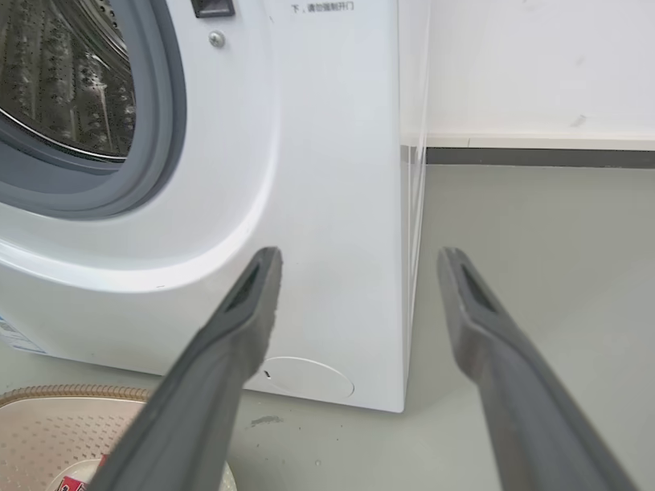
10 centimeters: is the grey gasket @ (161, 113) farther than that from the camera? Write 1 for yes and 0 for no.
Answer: 1
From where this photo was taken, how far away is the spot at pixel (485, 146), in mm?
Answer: Around 833 millimeters.
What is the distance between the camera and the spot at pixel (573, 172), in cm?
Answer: Its depth is about 79.7 centimeters.
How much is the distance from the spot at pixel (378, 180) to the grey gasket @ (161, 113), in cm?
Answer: It comes to 15.0 centimeters.
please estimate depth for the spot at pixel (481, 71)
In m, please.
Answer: Roughly 0.734 meters.
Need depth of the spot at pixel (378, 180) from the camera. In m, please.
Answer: Its depth is about 0.242 meters.
